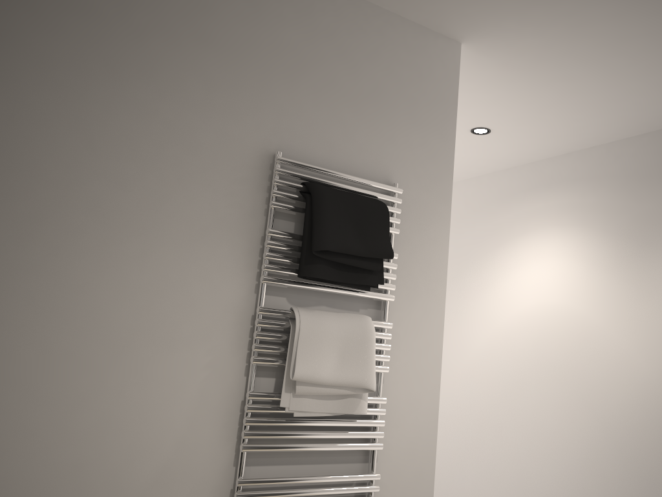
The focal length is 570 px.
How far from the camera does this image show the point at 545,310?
127 inches

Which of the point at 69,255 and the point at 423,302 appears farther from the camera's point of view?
the point at 423,302

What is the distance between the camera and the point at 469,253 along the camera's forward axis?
12.6ft

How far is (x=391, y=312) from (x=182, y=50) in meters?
1.04

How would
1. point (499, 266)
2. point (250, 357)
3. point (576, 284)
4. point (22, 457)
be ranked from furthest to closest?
point (499, 266) → point (576, 284) → point (250, 357) → point (22, 457)

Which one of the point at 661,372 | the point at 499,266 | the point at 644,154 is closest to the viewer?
the point at 661,372

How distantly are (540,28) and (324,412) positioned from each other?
5.01 ft

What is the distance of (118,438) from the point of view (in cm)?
144

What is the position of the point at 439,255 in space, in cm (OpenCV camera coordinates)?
(39, 9, 205)

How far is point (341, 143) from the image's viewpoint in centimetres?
188

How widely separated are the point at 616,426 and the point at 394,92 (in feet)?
6.49

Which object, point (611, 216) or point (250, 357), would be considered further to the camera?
point (611, 216)

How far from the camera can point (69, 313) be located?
4.64 ft

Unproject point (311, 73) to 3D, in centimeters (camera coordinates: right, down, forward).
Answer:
(-6, -50, 185)

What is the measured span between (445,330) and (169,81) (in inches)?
111

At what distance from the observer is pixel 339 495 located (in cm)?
174

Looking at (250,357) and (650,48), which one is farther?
(650,48)

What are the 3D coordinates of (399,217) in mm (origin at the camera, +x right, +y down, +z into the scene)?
(235, -43, 1971)

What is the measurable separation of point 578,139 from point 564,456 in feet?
5.46

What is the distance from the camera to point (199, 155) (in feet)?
5.35

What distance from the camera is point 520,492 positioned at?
316cm

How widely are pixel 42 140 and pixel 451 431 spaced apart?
10.2 feet

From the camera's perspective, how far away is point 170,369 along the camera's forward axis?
1.52 m
